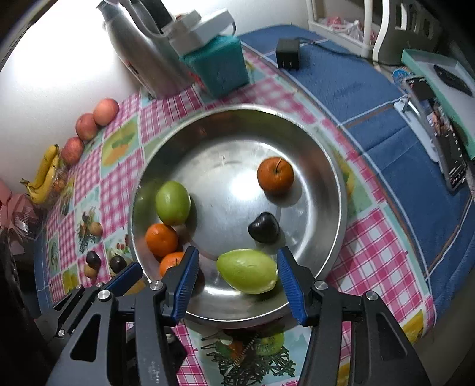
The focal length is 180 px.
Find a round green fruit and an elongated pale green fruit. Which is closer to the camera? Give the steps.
Round green fruit: pixel (172, 199), depth ~ 17.4 cm
Elongated pale green fruit: pixel (249, 271), depth ~ 13.4 cm
Compare the depths: 13.4 < 17.4
Closer to the camera: elongated pale green fruit
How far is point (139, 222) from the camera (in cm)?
19.2
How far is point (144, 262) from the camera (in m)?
0.172
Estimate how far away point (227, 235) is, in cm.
18.4
